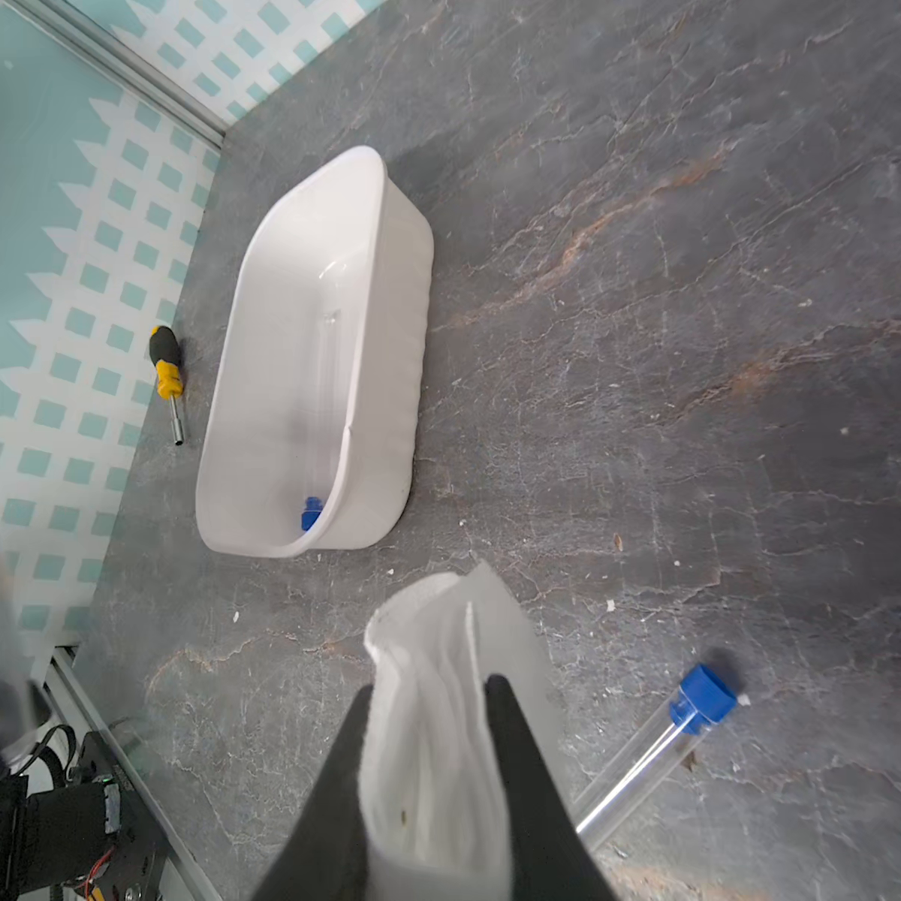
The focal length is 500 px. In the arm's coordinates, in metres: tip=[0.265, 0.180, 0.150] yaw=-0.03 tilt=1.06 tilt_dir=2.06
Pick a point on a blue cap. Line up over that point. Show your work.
Blue cap: at (704, 702)
Spot straight below the gripper: (669, 697)
Offset right in the image ≈ 0.013 m
Offset up in the image ≈ -0.001 m
Image right, in the arm's axes = (cos(yaw), sin(yaw)) = (cos(-0.03), sin(-0.03)) = (1.000, -0.030)
Image up, in the arm's axes = (-sin(yaw), cos(yaw)) = (0.030, 1.000)
Move = offset right * image right + offset up * image up = 0.013 * (1.000, -0.030) + (-0.001) * (0.030, 1.000) = (0.013, -0.001) m
New position = tip + move = (0.265, 0.180) + (0.013, -0.001) = (0.278, 0.179) m
Length of the move = sqrt(0.013^2 + (-0.001)^2) = 0.013 m
Already lined up (within 0.02 m)? 0.013 < 0.02, so yes
